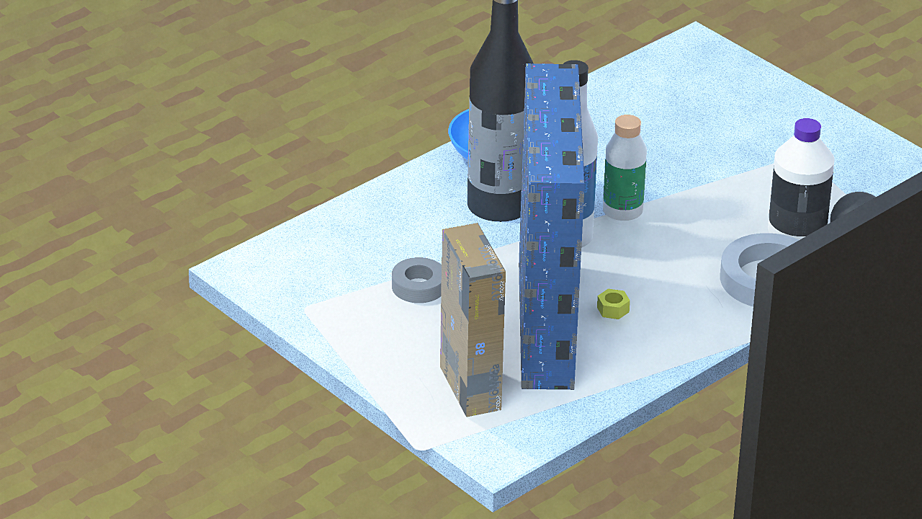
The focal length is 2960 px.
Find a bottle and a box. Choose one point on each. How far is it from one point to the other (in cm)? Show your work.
Bottle: at (801, 182), depth ≈ 338.6 cm
Box: at (550, 226), depth ≈ 308.9 cm
Difference across the image ≈ 30.1 cm
Depth difference = 338.6 − 308.9 = 29.7 cm
Distance = √(difference across the image² + depth difference²) = √(30.1² + 29.7²) = 42.3 cm
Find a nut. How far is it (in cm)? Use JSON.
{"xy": [613, 303], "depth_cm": 331.6}
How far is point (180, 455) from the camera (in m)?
4.41
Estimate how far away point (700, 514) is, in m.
4.32
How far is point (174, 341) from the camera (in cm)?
462.7
